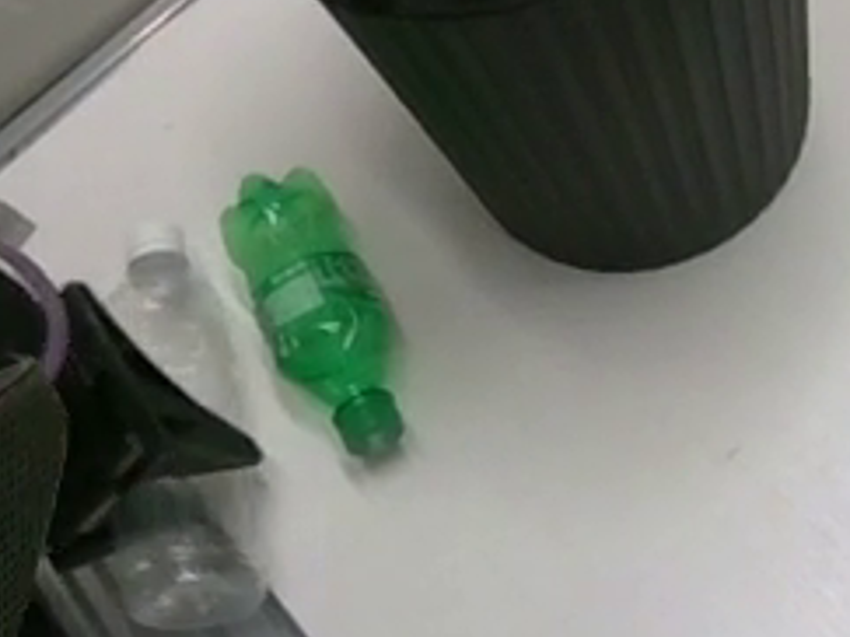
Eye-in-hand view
Ignore everything else; how wide is the green bottle?
(1) 5.8 centimeters (2) 3.6 centimeters
-> (1) 5.8 centimeters
the depth at the green bottle?
(1) 66.5 centimeters (2) 38.8 centimeters
-> (1) 66.5 centimeters
